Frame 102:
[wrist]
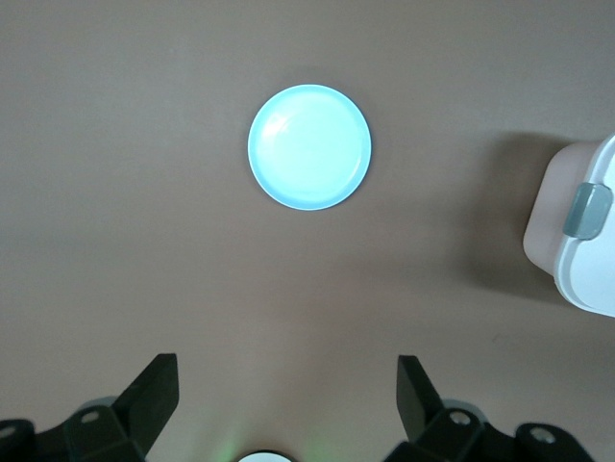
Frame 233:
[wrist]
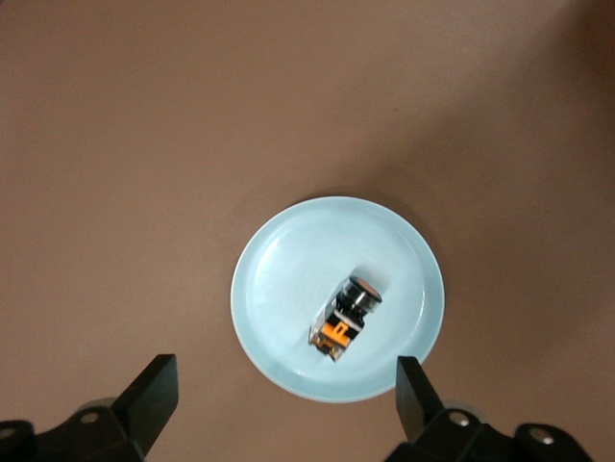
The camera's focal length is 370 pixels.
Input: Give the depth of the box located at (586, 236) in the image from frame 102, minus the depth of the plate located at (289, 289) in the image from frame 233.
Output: 10.2 centimeters
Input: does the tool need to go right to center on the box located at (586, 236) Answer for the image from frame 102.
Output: yes
